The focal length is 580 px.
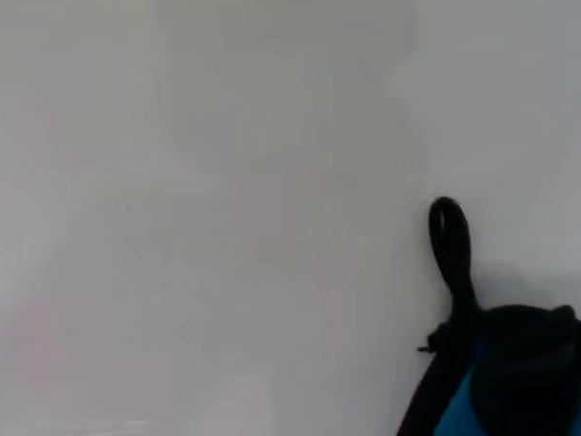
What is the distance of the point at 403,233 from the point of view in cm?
22.0

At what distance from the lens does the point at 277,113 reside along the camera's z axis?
0.226m

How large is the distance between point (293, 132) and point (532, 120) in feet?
0.303

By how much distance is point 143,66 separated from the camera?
0.234 m

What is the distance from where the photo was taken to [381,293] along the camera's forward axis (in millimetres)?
218

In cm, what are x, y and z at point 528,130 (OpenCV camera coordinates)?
(9.2, -3.4, 22.5)

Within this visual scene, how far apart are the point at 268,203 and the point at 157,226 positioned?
0.045 metres

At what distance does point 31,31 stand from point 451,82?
0.561 ft

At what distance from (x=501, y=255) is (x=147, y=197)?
0.449ft

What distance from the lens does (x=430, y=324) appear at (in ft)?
0.707

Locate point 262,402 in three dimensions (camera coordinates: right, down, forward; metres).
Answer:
(-0.010, 0.068, 0.216)

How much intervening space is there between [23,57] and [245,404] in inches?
6.50

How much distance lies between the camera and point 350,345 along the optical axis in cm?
21.7

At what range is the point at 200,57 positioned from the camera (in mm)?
230

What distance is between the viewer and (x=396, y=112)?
225 mm

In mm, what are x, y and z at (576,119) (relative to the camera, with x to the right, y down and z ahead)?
(111, -38, 226)

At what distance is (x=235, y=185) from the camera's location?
223mm

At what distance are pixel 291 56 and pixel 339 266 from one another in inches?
3.30
